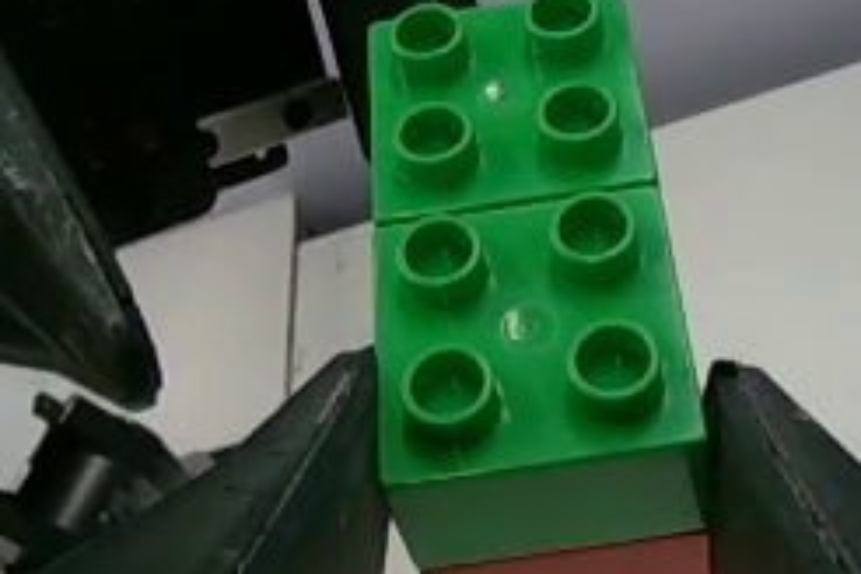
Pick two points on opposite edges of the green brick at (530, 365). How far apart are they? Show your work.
Physical span ≈ 3.6 cm
Endpoints: (508, 207), (556, 550)
Apparent span = sqrt((556 - 508)^2 + (550 - 207)^2) = 346 px
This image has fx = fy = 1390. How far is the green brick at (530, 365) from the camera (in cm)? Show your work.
Distance from the camera = focal length * physical span / apparent span = 1390 * 3.6 / 346 = 14.5 cm
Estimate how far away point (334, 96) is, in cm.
26.5
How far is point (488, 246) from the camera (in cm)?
14.7
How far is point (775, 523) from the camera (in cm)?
9.9
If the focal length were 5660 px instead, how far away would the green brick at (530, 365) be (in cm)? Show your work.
Distance from the camera = focal length * physical span / apparent span = 5660 * 3.6 / 346 = 58.9 cm
